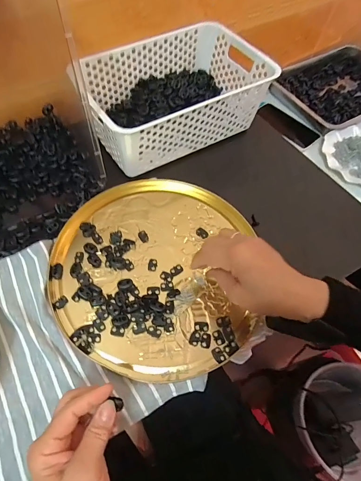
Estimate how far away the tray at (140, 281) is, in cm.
42.4
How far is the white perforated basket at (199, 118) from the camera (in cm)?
53.9
